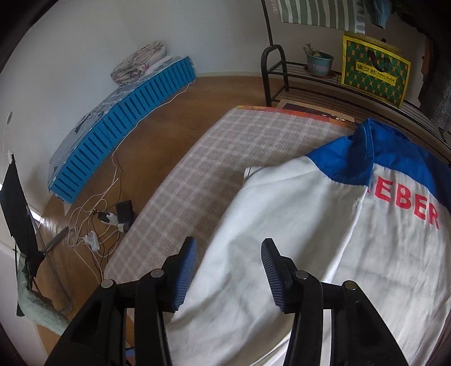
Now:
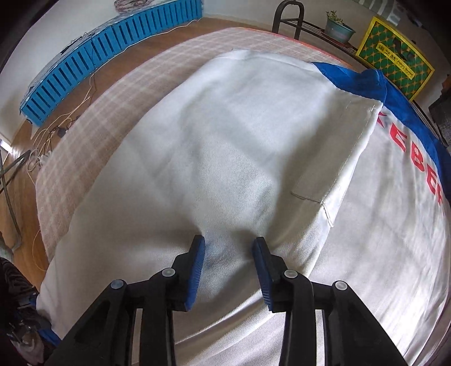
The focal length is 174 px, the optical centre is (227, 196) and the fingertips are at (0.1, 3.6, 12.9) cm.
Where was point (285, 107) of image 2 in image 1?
[293, 227]
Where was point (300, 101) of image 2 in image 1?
[303, 218]
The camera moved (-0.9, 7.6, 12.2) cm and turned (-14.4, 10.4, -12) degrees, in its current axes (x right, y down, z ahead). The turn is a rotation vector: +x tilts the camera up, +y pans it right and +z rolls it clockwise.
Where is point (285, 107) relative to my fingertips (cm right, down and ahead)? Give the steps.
In image 1: (293, 227)
Lens distortion: too large to triangulate
Depth by eye ≈ 15.4 cm
Right of the camera ≈ 6.0 cm
Down from the camera ≈ -9.1 cm
Offset = (right, down, depth) − fingertips = (6.0, -9.1, 15.4) − (0.1, 3.6, 12.9) = (5.9, -12.7, 2.5) cm
Between the fingers? no
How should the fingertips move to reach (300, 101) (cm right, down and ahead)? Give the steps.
In image 1: (303, 218)
Lens distortion: too large to triangulate
Depth by eye ≈ 15.7 cm
Right of the camera ≈ 8.0 cm
Down from the camera ≈ -10.3 cm
Offset = (right, down, depth) − fingertips = (8.0, -10.3, 15.7) − (0.1, 3.6, 12.9) = (7.9, -13.9, 2.8) cm
Between the fingers? no
